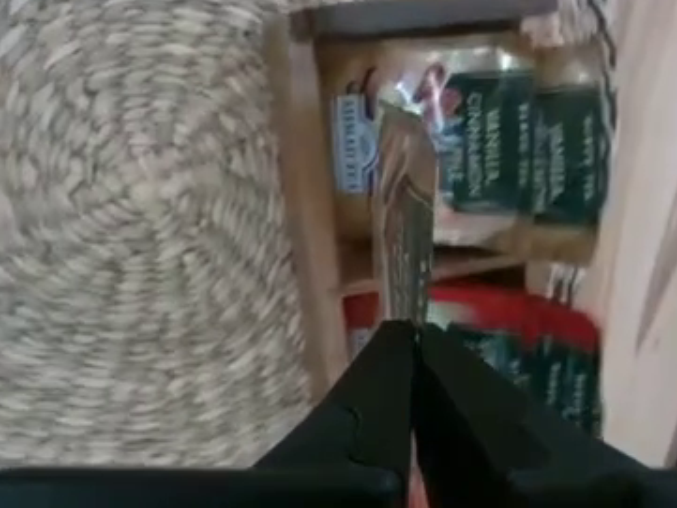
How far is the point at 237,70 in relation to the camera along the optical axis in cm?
20.8

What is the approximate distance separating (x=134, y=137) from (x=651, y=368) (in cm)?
25.8

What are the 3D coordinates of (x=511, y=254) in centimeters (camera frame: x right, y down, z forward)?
(5.3, 0.0, 18.5)

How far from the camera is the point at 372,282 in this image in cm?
18.9

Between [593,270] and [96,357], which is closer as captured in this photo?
[96,357]

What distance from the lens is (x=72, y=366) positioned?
22.6cm

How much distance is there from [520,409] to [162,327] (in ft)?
0.591

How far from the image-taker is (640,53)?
0.243 metres

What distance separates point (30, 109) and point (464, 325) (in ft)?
0.510

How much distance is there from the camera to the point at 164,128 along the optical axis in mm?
208

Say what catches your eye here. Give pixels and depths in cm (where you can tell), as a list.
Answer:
- tea sachet (398, 205)
- wooden tray (304, 195): 18.1 cm

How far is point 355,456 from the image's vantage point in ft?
0.201

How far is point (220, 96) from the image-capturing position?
0.209 m

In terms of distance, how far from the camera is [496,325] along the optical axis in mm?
188

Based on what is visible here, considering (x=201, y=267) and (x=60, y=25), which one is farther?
(x=201, y=267)

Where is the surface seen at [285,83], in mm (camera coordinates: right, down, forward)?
(-16, -51, 180)

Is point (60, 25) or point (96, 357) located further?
point (96, 357)

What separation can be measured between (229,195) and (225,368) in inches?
2.70
